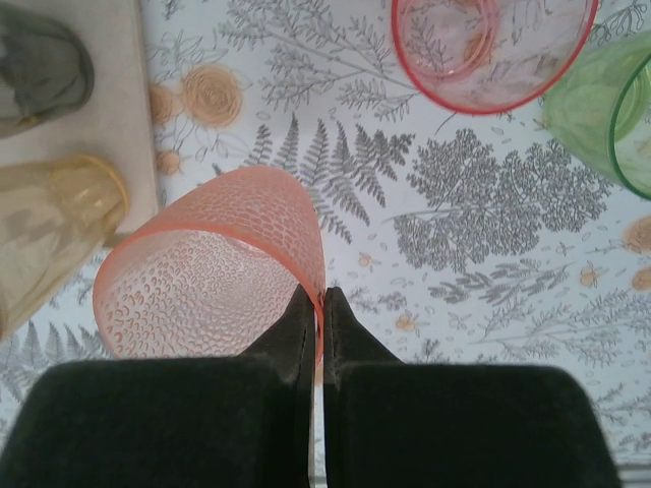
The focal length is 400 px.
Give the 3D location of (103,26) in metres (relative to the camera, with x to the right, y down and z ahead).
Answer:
(-0.139, -0.134, 0.246)

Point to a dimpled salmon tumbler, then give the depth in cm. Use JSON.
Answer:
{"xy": [203, 275], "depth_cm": 18.2}

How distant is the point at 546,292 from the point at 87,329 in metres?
0.384

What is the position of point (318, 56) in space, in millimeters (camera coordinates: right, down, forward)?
(-5, -118, 253)

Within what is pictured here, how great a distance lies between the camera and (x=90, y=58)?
0.253 meters

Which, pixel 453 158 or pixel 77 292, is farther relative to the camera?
pixel 77 292

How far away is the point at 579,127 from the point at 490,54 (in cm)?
7.8

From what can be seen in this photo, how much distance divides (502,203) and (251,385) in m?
0.289

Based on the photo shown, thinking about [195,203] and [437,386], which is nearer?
[437,386]

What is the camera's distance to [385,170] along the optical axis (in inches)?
11.05

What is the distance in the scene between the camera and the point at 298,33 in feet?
0.815

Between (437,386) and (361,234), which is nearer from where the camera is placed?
(437,386)

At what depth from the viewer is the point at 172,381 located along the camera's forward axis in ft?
0.112

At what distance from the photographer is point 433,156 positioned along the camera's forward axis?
0.905ft

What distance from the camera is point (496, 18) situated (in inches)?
9.51

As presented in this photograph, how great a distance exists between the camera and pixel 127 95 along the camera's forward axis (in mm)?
262

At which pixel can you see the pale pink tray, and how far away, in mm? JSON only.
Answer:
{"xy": [102, 102], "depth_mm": 264}

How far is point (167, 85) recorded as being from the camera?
0.263m

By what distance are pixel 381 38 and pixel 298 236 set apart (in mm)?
172
